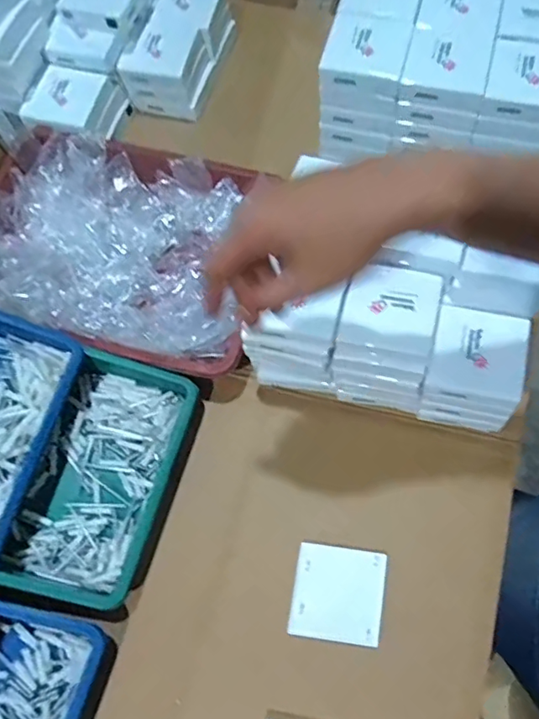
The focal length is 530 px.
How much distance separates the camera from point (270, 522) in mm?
577

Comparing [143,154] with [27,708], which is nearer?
[27,708]

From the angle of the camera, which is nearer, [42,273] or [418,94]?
[418,94]

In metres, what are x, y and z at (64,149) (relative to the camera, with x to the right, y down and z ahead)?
(-0.236, -0.241, 0.695)

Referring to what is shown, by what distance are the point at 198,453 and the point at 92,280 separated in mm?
231

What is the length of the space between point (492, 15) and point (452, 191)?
407mm

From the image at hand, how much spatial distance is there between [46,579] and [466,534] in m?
0.429

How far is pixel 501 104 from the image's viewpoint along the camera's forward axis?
21.21 inches

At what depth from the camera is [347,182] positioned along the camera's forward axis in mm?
313

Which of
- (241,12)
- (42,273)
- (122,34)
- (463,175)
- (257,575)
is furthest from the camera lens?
(241,12)

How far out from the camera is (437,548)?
55.7 centimetres

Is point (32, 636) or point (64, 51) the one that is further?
point (64, 51)

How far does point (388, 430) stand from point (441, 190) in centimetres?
32.1

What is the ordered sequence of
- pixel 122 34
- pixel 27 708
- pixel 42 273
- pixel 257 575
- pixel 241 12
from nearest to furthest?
pixel 27 708 → pixel 257 575 → pixel 42 273 → pixel 122 34 → pixel 241 12

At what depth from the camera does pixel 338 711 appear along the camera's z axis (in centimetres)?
50.2

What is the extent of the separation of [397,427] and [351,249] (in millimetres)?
294

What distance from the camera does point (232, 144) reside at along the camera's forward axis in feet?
2.497

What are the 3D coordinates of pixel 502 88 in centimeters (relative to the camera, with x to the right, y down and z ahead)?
(23.6, -26.8, 54.3)

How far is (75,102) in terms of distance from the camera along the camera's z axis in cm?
71.4

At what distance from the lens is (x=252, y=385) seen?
594 mm

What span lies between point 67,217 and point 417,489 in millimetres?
509

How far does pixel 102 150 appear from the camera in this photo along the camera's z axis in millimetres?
697

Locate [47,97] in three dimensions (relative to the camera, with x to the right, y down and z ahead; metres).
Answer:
(-0.262, -0.310, 0.722)
